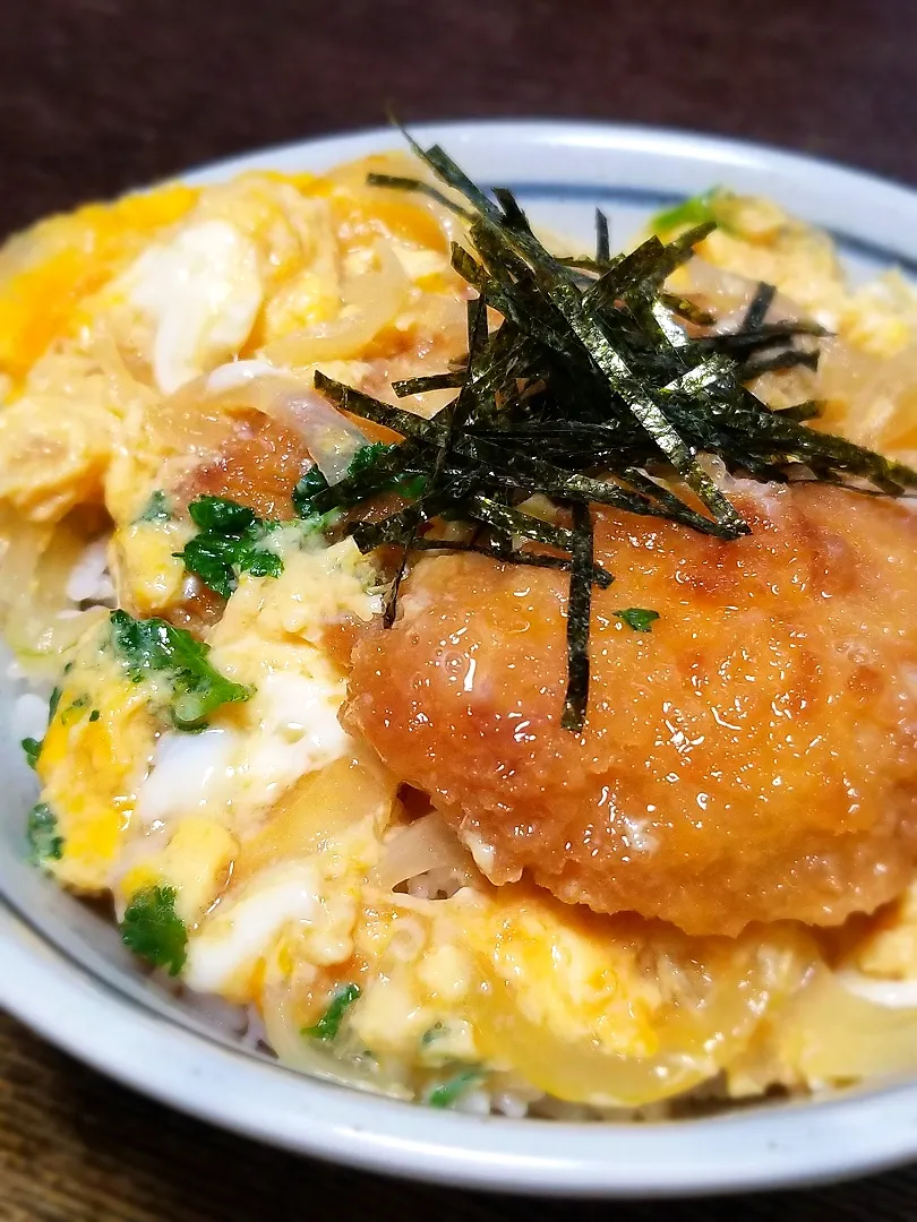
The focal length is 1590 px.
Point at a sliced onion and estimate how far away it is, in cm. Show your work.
Pixel: (352, 318)
Opposite edges: (280, 364), (405, 273)
Apparent size = sqrt((405 - 280)**2 + (364 - 273)**2) = 155 px
True size ~ 2.8 cm
Depth = focal length * true size / apparent size = 1590 * 2.8 / 155 = 28.7 cm
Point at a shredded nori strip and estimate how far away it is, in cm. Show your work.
Pixel: (577, 622)
Opposite edges: (575, 732), (582, 505)
Apparent size = sqrt((582 - 575)**2 + (732 - 505)**2) = 227 px
True size ~ 3.3 cm
Depth = focal length * true size / apparent size = 1590 * 3.3 / 227 = 23.1 cm
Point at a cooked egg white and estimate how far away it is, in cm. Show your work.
Pixel: (195, 299)
Opposite edges: (166, 394), (219, 220)
Apparent size = sqrt((219 - 166)**2 + (394 - 220)**2) = 182 px
True size ~ 3.3 cm
Depth = focal length * true size / apparent size = 1590 * 3.3 / 182 = 28.8 cm
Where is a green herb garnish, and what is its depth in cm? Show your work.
Pixel: (173, 668)
Opposite edges: (111, 614), (220, 705)
Apparent size = sqrt((220 - 111)**2 + (705 - 614)**2) = 142 px
True size ~ 2.3 cm
Depth = focal length * true size / apparent size = 1590 * 2.3 / 142 = 25.8 cm
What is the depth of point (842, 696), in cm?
23.3
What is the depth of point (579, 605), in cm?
23.5
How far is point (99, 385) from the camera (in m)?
0.284
